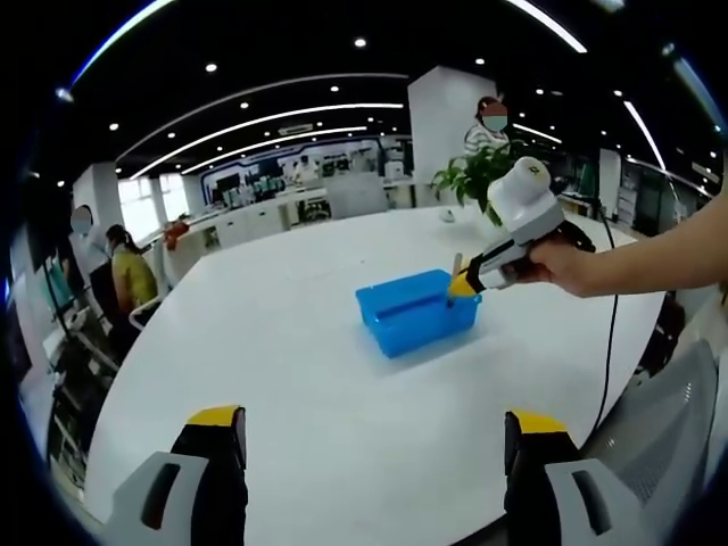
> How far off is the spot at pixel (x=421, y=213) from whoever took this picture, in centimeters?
Roughly 107 centimeters.
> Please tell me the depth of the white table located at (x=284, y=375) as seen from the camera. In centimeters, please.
Roughly 31 centimeters.
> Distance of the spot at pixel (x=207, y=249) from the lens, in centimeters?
Roughly 287 centimeters.
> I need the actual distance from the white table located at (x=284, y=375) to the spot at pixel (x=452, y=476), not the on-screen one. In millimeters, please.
Roughly 249 millimeters.
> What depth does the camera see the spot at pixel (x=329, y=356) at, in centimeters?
Roughly 34 centimeters.
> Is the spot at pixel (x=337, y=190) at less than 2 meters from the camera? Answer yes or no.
Yes.
